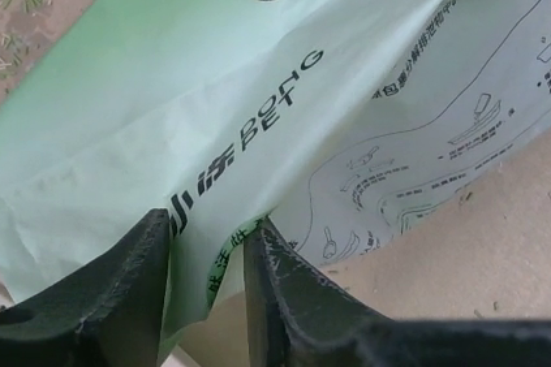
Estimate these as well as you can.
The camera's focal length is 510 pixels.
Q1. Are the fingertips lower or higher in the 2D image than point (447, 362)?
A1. Higher

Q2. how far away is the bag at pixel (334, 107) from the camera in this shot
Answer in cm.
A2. Approx. 13 centimeters

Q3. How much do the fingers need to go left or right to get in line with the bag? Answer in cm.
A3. Right 3 centimeters

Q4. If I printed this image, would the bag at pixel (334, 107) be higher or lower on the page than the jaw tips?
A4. Higher

